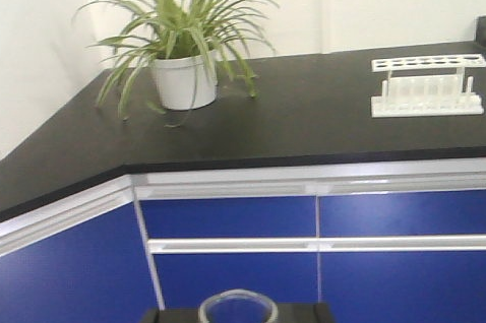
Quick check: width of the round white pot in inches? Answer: 5.7 in
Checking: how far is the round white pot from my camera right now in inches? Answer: 46.5 in
